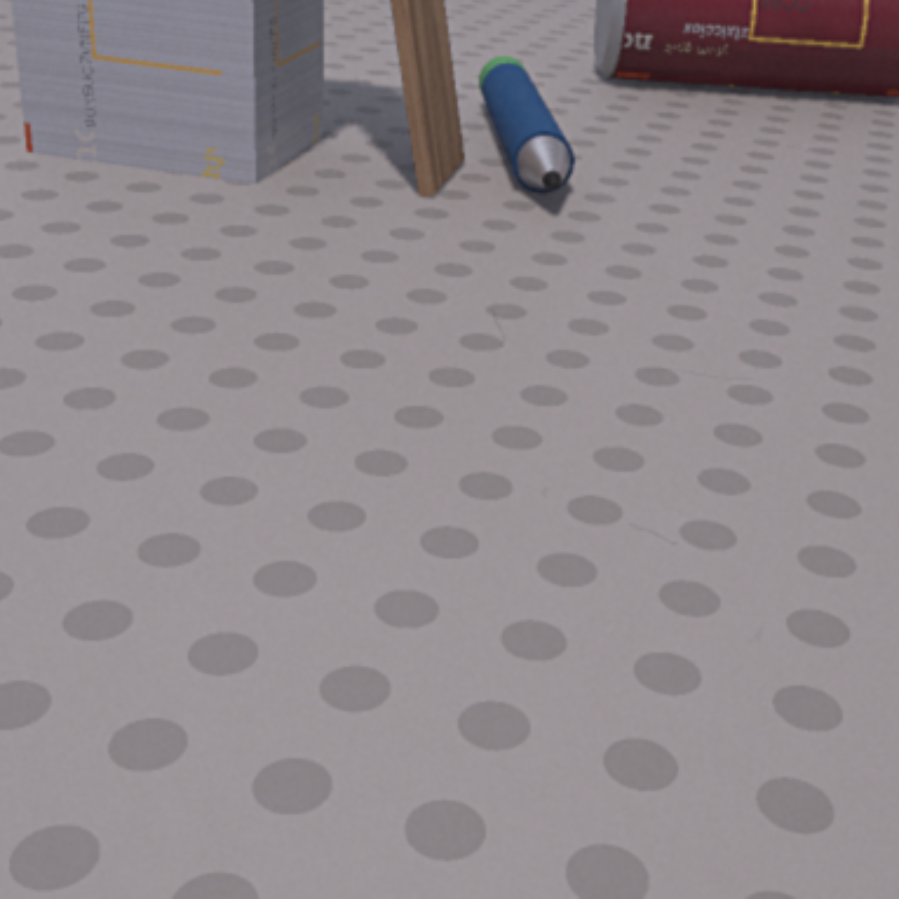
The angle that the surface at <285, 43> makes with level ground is 90 degrees.
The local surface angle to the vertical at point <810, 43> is 6 degrees.
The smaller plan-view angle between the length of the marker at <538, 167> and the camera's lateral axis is 86 degrees.
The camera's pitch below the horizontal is 29 degrees.
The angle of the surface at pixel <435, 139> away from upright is 10 degrees.
